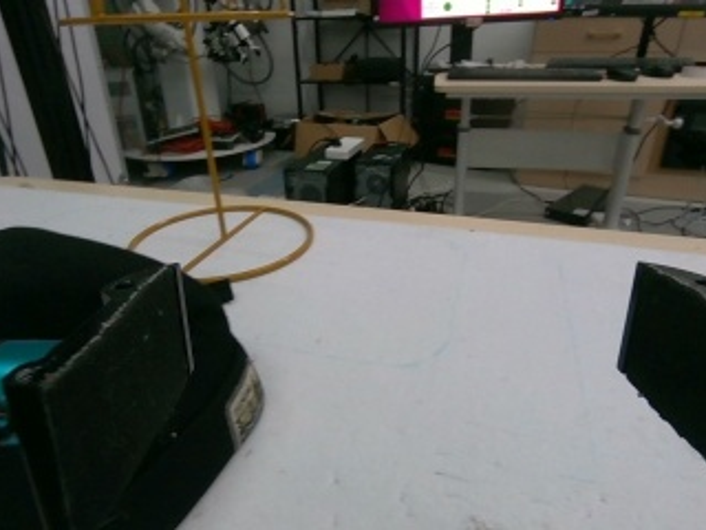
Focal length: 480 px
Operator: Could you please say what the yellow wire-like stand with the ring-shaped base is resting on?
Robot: The yellow stand is resting on the white tabletop.
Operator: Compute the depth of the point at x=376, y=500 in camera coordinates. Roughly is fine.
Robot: approximately 19cm
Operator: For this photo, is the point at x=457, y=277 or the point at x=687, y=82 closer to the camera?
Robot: the point at x=457, y=277
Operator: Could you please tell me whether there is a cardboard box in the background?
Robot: Yes, there is.
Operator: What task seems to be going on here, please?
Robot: Picking up a black cap, perhaps to hang it
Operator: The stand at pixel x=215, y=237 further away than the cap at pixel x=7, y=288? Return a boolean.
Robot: true
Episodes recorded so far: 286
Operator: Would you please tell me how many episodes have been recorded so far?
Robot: So far, 286 episodes have been recorded.
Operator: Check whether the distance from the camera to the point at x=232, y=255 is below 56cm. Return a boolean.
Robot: true
